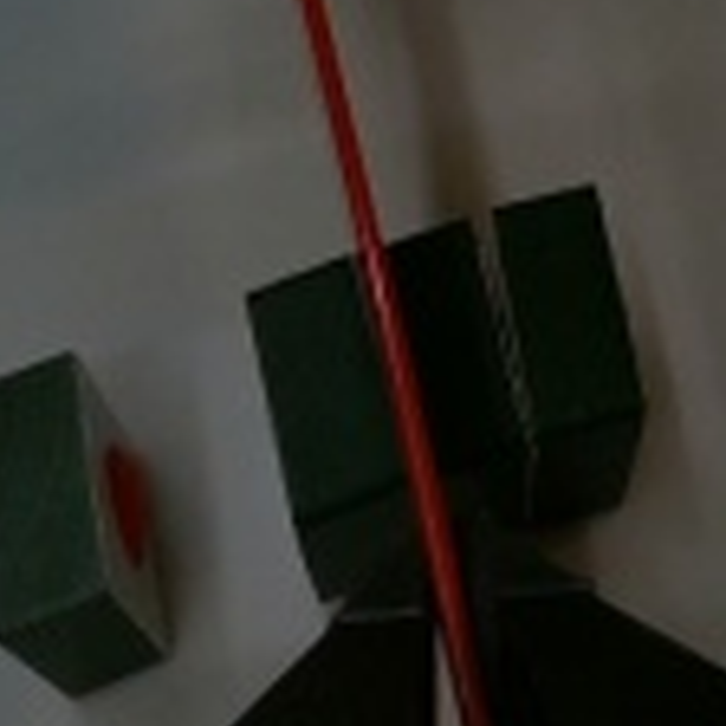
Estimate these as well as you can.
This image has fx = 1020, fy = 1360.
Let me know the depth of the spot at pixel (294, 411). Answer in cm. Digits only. 17.9
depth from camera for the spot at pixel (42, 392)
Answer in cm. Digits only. 19.4
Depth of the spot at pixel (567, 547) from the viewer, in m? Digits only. 0.212
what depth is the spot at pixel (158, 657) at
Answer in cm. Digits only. 21.0
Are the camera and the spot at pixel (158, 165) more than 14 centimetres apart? yes
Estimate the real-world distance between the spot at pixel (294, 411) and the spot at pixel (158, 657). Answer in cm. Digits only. 5.8
